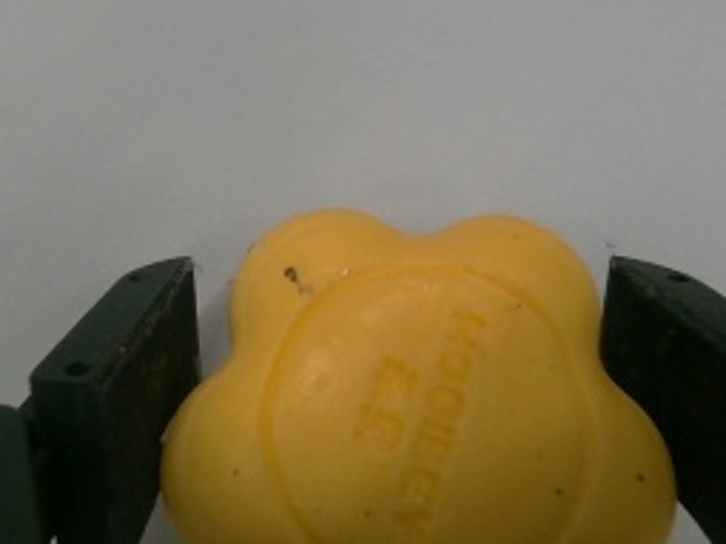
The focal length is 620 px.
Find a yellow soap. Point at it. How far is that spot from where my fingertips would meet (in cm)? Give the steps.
Where the fingertips would meet: pixel (386, 303), depth ~ 11.4 cm
Yellow soap: pixel (419, 459), depth ~ 7.0 cm
Ahead = object depth - fingertip depth = 7.0 - 11.4 = -4.4 cm
Right of the fingertips ~ 0.0 cm
Down from the fingertips ~ 1.5 cm
Straight-line distance = sqrt(ahead**2 + right**2 + down**2) = sqrt((-4.4)**2 + 0.0**2 + 1.5**2) = 4.6 cm
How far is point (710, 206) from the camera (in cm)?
12.2
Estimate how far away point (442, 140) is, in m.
0.125
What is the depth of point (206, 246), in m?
0.117
